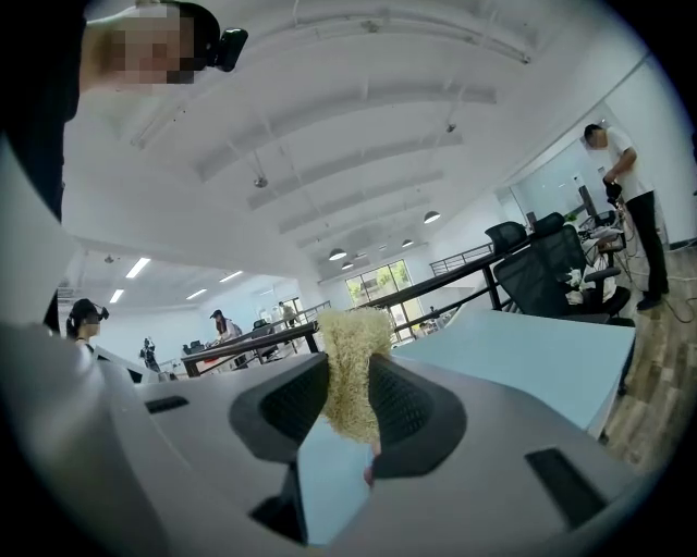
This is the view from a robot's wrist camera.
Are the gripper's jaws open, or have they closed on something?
Closed on an object
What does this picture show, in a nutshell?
It shows a wide-angle view of a gripper holding a fuzzy, pale yellow object in a white office with people, chairs and railings.
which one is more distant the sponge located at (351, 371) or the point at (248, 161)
point at (248, 161)
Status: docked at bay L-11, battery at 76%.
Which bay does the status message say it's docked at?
L-11
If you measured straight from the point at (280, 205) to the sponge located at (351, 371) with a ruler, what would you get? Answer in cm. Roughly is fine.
437
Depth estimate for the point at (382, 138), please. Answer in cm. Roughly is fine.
276
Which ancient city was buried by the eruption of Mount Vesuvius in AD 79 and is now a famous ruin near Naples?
Pompeii
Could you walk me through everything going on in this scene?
A gripper with dark jaws holds a pale yellow, rough-textured object above a light blue surface in a bright, white-walled office. Several people are around the room, including one close by at the upper left and one standing at the right near black office chairs. Dark railings run across the middle, and lamps hang from the white ceiling.
